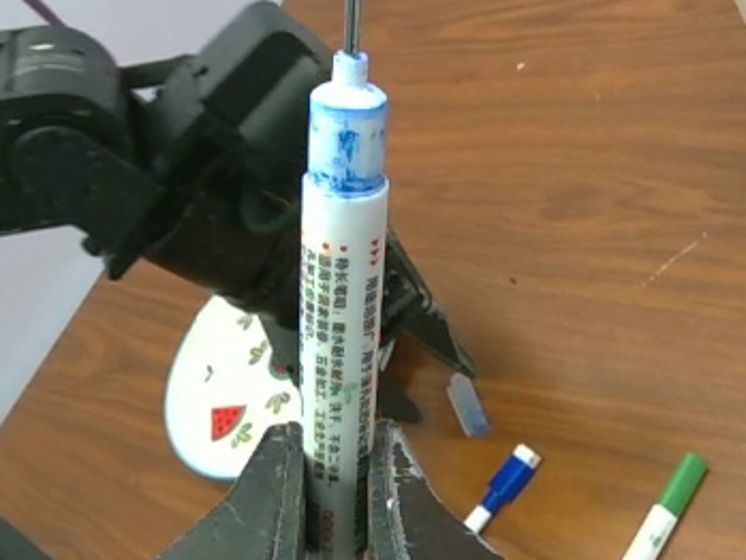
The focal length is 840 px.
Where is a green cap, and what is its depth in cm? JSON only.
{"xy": [678, 492], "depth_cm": 39.6}
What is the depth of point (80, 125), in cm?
31.2
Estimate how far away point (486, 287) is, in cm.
54.5
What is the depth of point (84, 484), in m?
0.687
